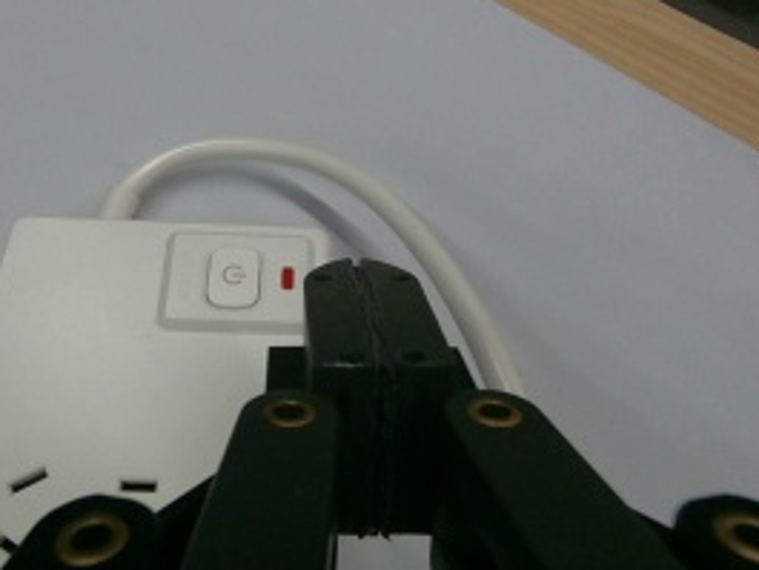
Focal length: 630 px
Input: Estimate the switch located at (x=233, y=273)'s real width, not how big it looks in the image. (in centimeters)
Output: 1.3 centimeters
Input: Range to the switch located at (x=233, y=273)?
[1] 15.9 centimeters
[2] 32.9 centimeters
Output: [1] 15.9 centimeters
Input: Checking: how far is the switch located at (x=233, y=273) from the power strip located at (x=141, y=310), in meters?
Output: 0.024 meters
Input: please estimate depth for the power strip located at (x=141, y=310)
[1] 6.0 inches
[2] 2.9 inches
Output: [1] 6.0 inches
